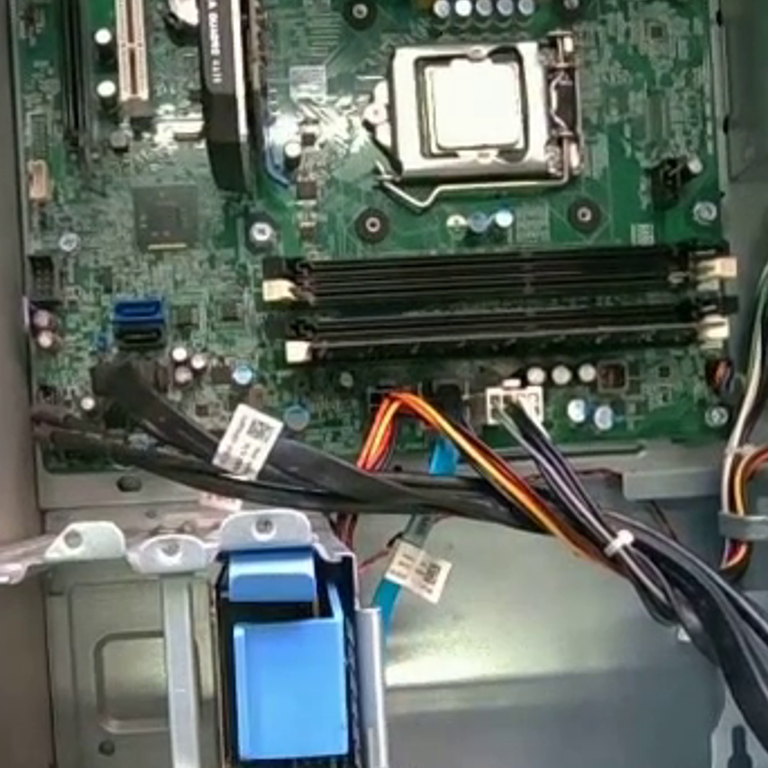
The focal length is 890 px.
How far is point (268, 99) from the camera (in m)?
0.309
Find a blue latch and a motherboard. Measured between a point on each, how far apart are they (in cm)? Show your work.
Blue latch: pixel (290, 690), depth ≈ 17.1 cm
Motherboard: pixel (474, 162), depth ≈ 30.8 cm
Difference across the image ≈ 16.4 cm
Depth difference = 30.8 - 17.1 = 13.7 cm
Distance = sqrt(difference across the image^2 + depth difference^2) = sqrt(16.4^2 + 13.7^2) = 21.4 cm
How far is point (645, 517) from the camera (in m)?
0.327
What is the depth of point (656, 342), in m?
0.312
